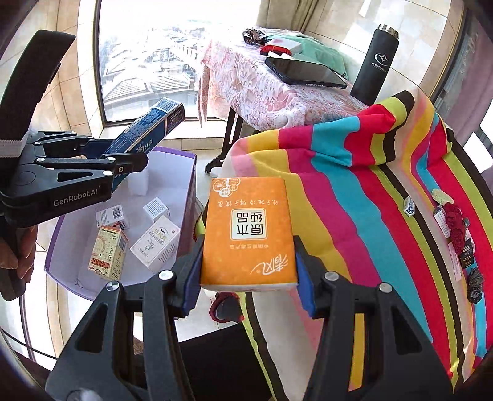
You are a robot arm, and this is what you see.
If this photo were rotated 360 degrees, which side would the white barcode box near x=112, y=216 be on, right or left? left
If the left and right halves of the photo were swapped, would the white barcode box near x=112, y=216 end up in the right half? yes
